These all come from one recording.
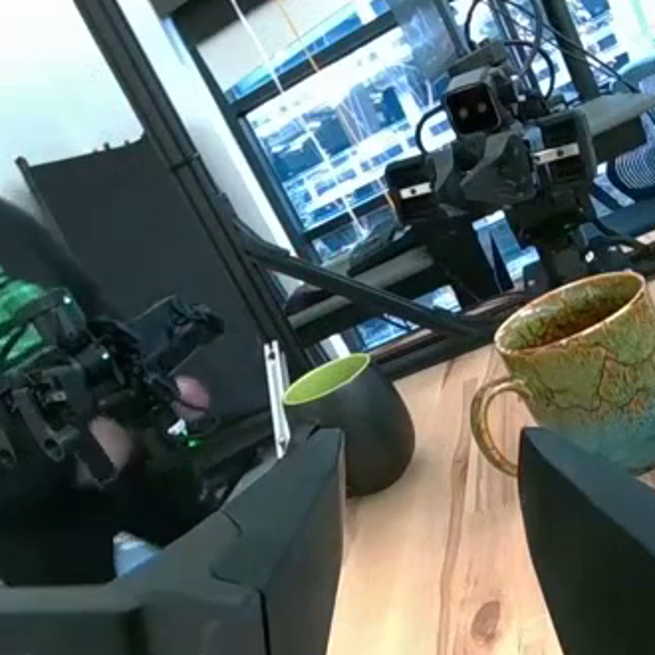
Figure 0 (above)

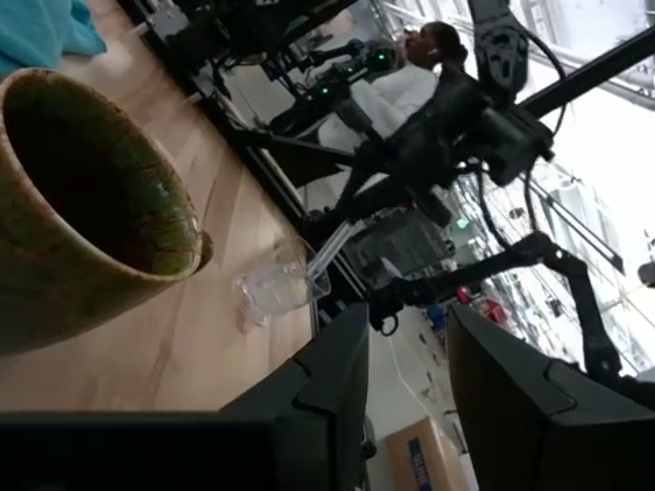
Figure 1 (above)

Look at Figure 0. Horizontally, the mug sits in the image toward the right.
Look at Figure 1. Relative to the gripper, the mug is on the left.
